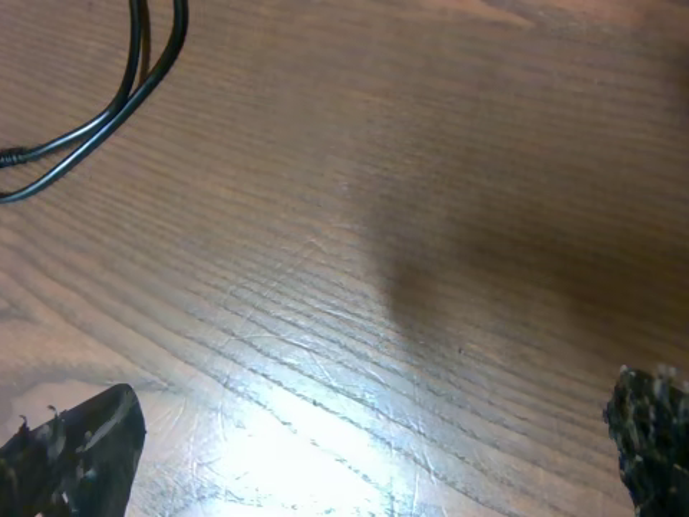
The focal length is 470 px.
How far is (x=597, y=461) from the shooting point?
15.2cm

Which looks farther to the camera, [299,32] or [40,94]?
[40,94]

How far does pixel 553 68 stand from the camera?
0.539ft

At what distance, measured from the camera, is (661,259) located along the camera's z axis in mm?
151

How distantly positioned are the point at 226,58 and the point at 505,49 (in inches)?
4.51

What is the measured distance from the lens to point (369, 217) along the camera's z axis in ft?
0.58

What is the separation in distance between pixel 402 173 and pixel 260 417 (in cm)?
11.0

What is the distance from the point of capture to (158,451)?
19.5cm

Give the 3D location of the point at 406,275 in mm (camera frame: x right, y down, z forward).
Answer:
(23, 6, 173)

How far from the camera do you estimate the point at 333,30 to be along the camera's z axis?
0.19 meters

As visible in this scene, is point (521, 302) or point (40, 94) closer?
point (521, 302)

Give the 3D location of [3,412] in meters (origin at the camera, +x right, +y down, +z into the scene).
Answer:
(-0.155, 0.070, 0.217)

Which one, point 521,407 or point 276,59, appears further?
point 276,59

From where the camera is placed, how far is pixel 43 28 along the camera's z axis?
0.23m

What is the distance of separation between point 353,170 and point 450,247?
0.05m

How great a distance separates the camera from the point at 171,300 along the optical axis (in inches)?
7.81

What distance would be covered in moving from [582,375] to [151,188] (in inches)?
7.30

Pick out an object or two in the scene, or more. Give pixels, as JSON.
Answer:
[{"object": "cable", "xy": [68, 137]}]
